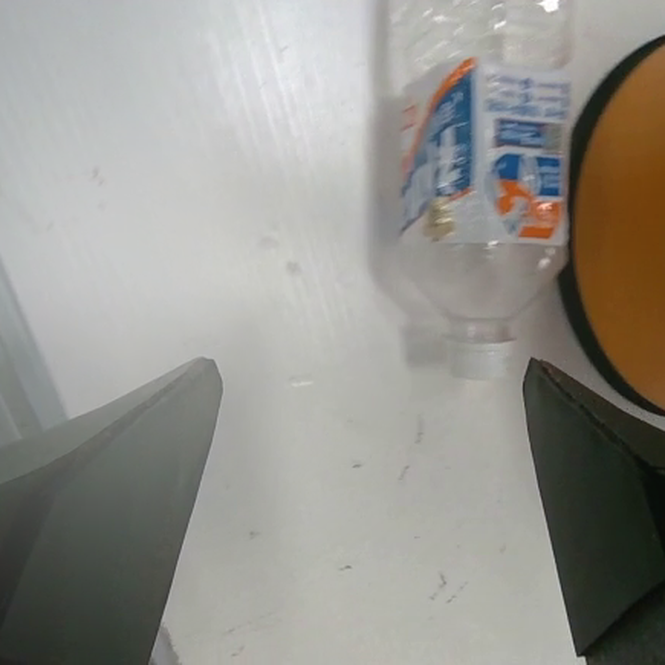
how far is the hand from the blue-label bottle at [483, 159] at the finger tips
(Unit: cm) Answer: 11.7 centimetres away.
